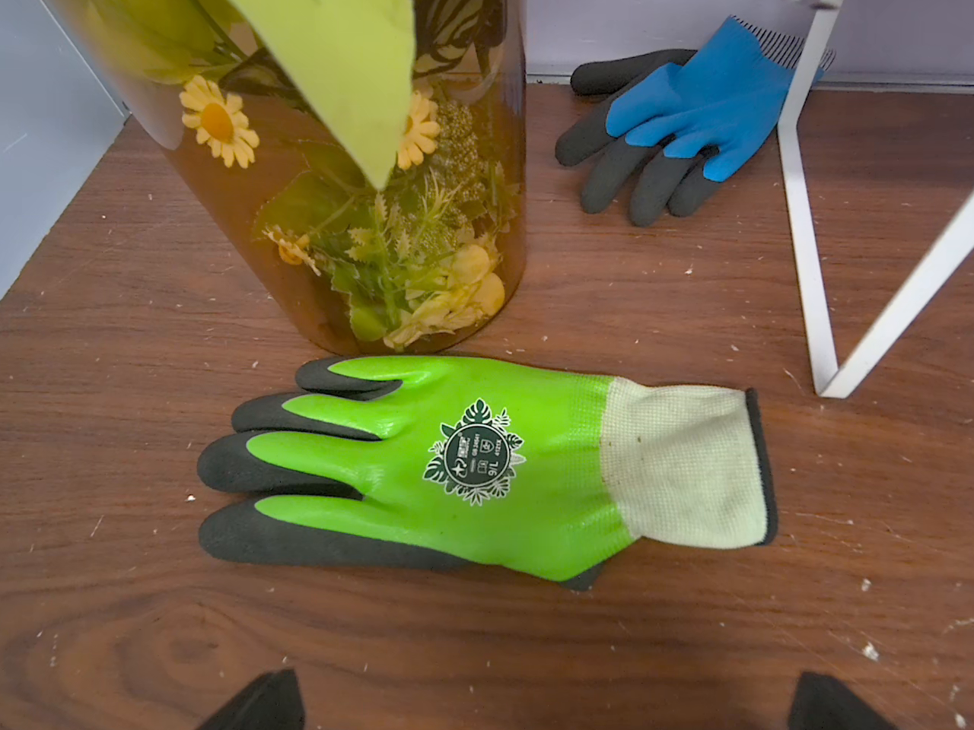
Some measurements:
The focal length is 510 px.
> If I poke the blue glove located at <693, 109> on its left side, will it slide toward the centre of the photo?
no
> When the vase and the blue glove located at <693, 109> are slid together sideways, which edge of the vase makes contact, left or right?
right
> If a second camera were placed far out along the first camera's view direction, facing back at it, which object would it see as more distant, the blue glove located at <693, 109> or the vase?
the vase
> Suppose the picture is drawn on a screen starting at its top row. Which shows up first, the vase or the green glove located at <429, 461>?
the vase
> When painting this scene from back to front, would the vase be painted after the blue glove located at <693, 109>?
yes
